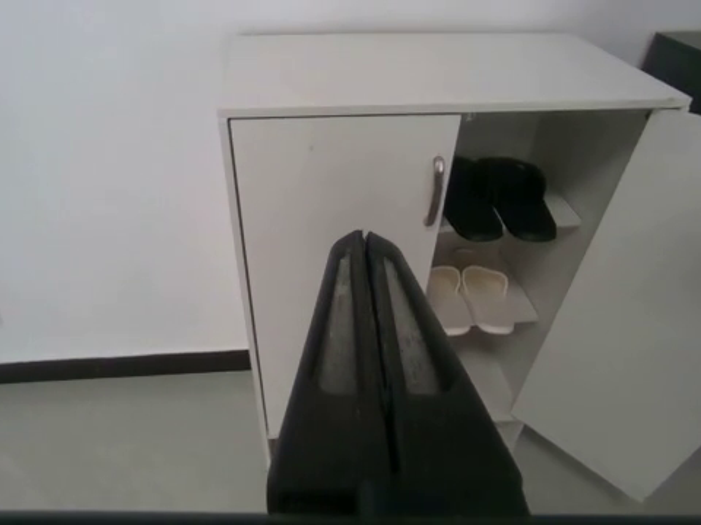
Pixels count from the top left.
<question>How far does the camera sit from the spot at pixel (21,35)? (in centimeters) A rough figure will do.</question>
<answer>62 cm.</answer>
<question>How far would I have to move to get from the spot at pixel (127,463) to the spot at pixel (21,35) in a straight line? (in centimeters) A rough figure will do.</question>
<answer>78 cm.</answer>
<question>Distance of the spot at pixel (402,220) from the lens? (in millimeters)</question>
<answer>558 mm.</answer>
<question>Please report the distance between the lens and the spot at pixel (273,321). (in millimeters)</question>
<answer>629 mm.</answer>
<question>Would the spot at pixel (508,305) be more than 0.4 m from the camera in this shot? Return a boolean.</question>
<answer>True</answer>
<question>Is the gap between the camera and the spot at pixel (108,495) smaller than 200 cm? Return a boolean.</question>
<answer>True</answer>
